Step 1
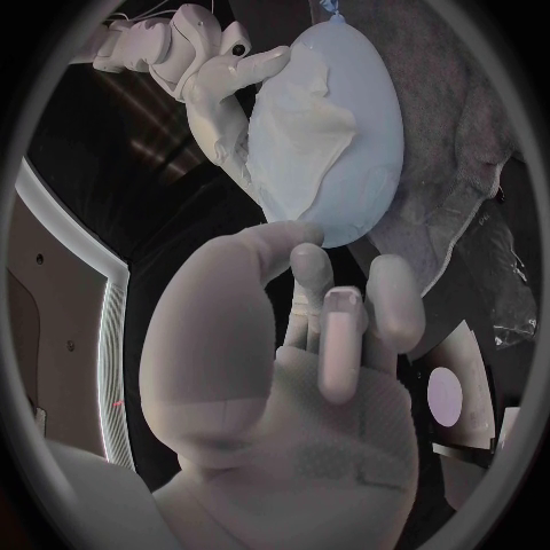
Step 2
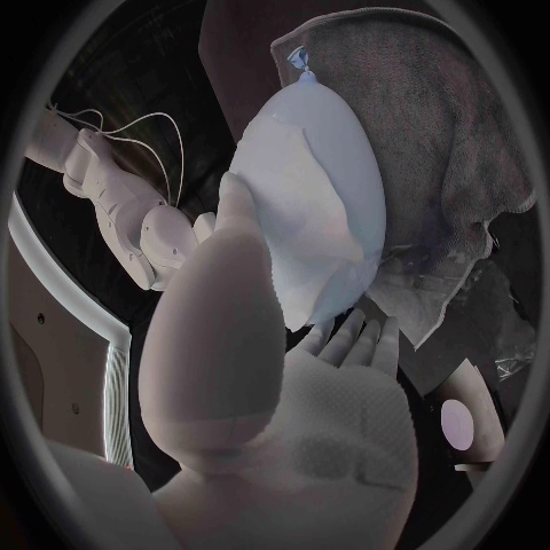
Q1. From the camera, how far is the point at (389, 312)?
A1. 20.5 centimeters.

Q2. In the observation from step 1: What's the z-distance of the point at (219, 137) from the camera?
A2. 16.2 centimeters.

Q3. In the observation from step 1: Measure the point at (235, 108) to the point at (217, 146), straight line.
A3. 6.0 centimeters.

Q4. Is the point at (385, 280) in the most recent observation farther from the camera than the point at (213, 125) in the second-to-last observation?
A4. Yes.

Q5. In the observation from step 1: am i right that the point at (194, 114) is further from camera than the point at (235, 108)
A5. No.

